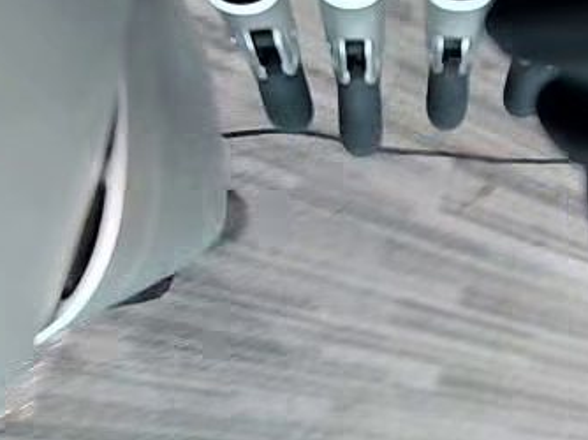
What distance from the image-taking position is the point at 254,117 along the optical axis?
0.617 metres

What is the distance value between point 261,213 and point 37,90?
1.700 ft

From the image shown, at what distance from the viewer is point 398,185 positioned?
68.5 centimetres

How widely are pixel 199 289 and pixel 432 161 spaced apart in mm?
332

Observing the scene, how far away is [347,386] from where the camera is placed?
0.661 m

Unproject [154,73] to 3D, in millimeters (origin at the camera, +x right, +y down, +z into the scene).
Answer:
(-39, -43, 171)

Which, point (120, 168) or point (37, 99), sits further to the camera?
point (120, 168)

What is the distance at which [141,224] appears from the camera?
0.625ft

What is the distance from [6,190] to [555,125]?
0.104 m

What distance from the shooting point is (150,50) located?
0.167 meters

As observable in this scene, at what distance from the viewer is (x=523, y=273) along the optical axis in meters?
0.734

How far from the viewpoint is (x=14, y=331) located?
144 mm

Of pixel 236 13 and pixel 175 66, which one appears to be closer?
pixel 236 13

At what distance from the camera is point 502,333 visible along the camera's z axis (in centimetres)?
72.1

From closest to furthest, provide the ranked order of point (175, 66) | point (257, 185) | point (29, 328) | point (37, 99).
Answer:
point (37, 99)
point (29, 328)
point (175, 66)
point (257, 185)

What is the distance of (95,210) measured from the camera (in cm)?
16.4

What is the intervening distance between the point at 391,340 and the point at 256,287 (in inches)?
7.39

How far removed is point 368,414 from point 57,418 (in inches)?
13.05

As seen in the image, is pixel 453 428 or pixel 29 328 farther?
pixel 453 428

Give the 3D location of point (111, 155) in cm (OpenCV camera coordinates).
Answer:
(-4.7, -1.7, 15.9)

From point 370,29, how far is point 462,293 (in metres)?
0.611

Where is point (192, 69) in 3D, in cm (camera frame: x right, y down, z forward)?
(-3.7, -5.8, 22.1)

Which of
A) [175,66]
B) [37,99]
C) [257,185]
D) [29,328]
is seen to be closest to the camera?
[37,99]
